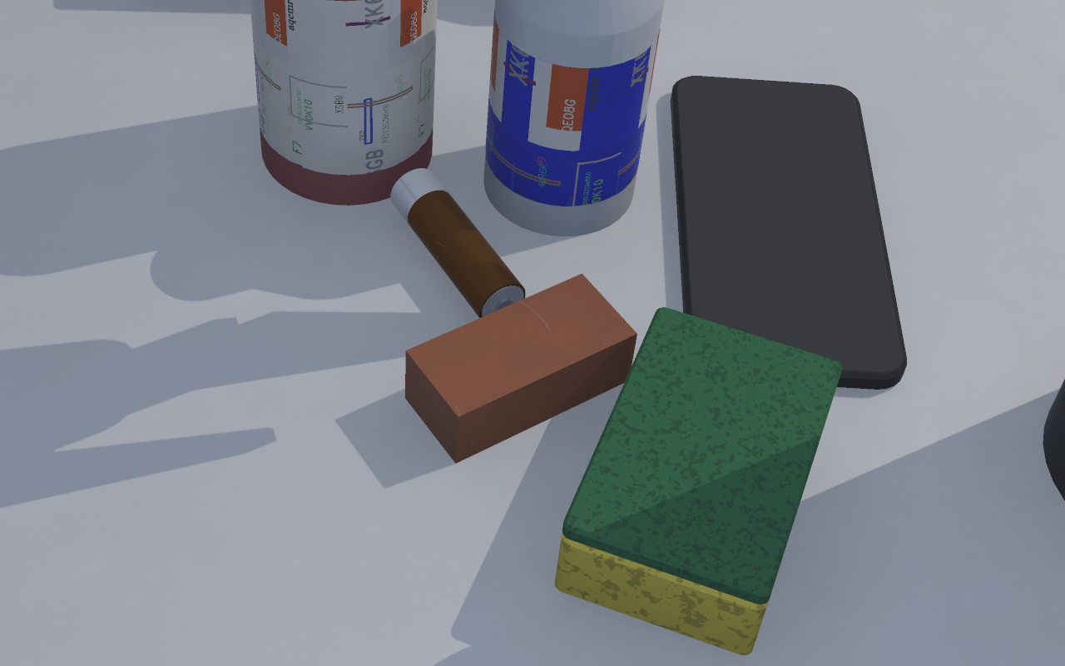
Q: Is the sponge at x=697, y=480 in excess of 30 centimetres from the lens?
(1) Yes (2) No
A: (1)
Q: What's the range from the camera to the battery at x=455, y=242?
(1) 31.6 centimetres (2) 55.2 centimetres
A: (2)
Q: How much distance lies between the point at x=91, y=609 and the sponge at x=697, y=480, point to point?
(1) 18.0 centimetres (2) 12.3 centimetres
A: (1)
